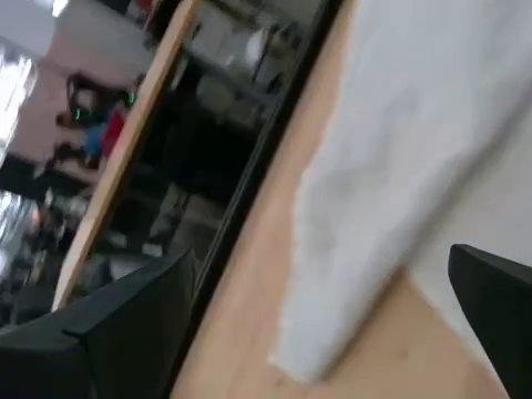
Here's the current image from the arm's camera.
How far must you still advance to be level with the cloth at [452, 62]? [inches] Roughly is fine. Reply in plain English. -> The fingertips would draw even with the cloth at [452, 62] after a forward move of 7 in.
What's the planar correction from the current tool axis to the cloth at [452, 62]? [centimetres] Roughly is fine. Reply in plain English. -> Aligning the claw with the cloth at [452, 62] in the gripper frame takes 10 cm to the right and 6 cm up.
